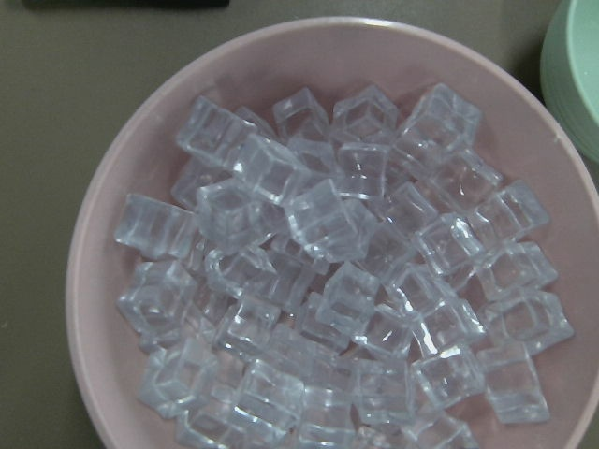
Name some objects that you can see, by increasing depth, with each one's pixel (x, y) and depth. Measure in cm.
1. clear plastic ice cube: [159, 230], 17.2 cm
2. clear plastic ice cube: [211, 134], 17.4 cm
3. pink bowl: [334, 57], 17.6 cm
4. clear plastic ice cube: [159, 295], 17.6 cm
5. clear plastic ice cube: [267, 168], 17.6 cm
6. clear plastic ice cube: [180, 377], 17.7 cm
7. clear plastic ice cube: [513, 388], 17.8 cm
8. clear plastic ice cube: [534, 318], 18.4 cm
9. clear plastic ice cube: [453, 374], 18.8 cm
10. clear plastic ice cube: [513, 211], 18.9 cm
11. clear plastic ice cube: [383, 391], 19.1 cm
12. clear plastic ice cube: [244, 331], 19.1 cm
13. clear plastic ice cube: [463, 181], 19.4 cm
14. clear plastic ice cube: [306, 323], 19.7 cm
15. clear plastic ice cube: [370, 116], 19.7 cm
16. clear plastic ice cube: [300, 114], 19.8 cm
17. clear plastic ice cube: [449, 243], 19.8 cm
18. clear plastic ice cube: [347, 303], 19.9 cm
19. clear plastic ice cube: [362, 165], 19.9 cm
20. mint green bowl: [570, 50], 21.2 cm

